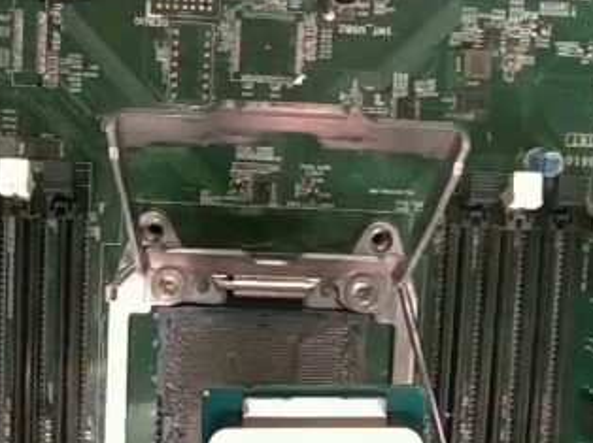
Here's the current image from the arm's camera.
**What depth would a depth sensor at the camera report for pixel (252, 147)? Give it in cm. Tell me briefly.**
The range from the camera to pixel (252, 147) is 18.5 centimeters.

**Where along the depth axis is pixel (8, 253), counting from the camera? Give it in cm. Tell me briefly.**
From the viewpoint of this photo, pixel (8, 253) is 17.9 centimeters away.

**What's the distance from my viewpoint to the open socket at (252, 353)? Give it in cm. Tell me briefly.**
The distance between the lens and the open socket at (252, 353) is 18.5 centimeters.

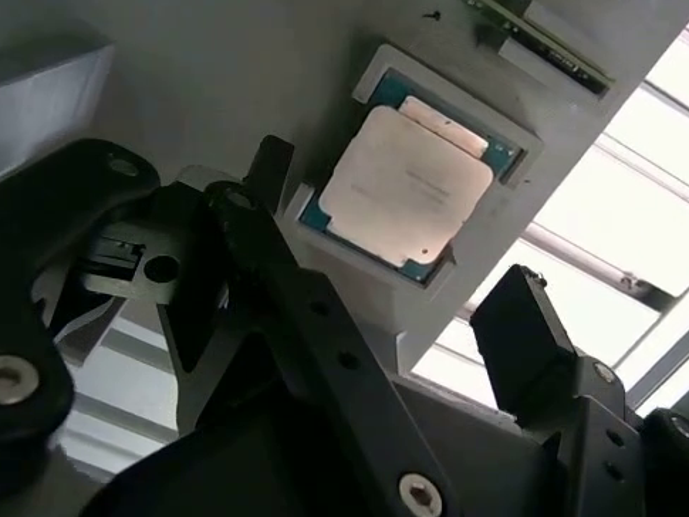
**What depth would a depth sensor at the camera report for pixel (611, 290)? Give it in cm. Tell me briefly.**
The range from the camera to pixel (611, 290) is 20.9 centimeters.

**Where along the depth axis is the cpu at (405, 176), counting from the camera? Give it in cm. Tell me briefly.**
From the viewpoint of this photo, the cpu at (405, 176) is 16.7 centimeters away.

**What's the distance from my viewpoint to pixel (614, 512)? Give it in cm. Tell me briefly.**
The distance between the lens and pixel (614, 512) is 7.6 centimeters.

